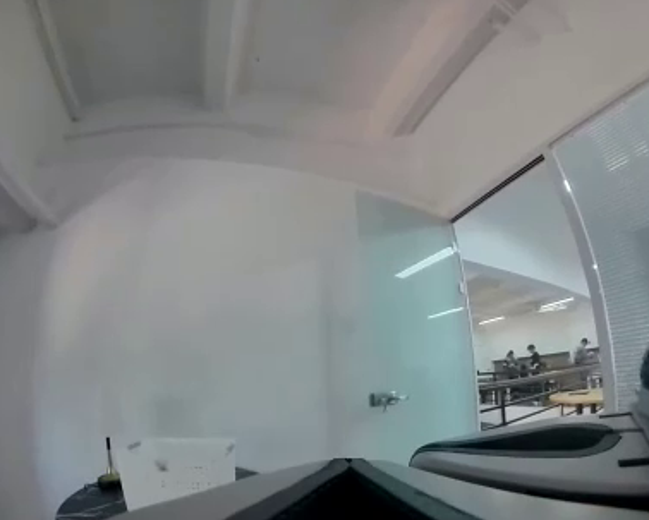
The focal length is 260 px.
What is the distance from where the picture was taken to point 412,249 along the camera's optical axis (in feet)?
5.814

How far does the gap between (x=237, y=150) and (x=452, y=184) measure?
1.864 metres

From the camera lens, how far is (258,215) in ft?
5.317

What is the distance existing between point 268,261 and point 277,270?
7.1 centimetres

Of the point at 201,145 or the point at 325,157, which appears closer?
the point at 201,145

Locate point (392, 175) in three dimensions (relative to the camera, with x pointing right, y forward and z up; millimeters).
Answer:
(578, 2277, 754)

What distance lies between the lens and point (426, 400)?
1.373 metres

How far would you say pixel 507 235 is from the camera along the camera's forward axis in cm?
262.6

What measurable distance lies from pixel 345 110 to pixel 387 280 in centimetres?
180.7

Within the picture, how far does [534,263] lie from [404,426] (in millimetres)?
2597

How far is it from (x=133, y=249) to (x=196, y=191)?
509 mm

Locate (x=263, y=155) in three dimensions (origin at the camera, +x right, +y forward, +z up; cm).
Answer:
(-43.3, 188.0, 75.8)

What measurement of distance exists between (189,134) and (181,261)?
1.039 m

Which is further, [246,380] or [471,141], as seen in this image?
[471,141]

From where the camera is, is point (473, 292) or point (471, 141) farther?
point (473, 292)

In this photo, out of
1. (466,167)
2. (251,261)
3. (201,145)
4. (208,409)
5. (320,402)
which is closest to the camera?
(208,409)

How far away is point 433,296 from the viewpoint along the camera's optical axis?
1.678 m

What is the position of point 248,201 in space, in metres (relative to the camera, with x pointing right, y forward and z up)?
(-0.472, 1.643, 0.372)

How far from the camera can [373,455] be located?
118.2 cm

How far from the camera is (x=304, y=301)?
4.839 feet

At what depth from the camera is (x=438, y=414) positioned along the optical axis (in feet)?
4.459

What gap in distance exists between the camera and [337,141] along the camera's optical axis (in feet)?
7.300

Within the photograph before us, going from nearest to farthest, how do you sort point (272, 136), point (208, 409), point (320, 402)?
point (208, 409), point (320, 402), point (272, 136)
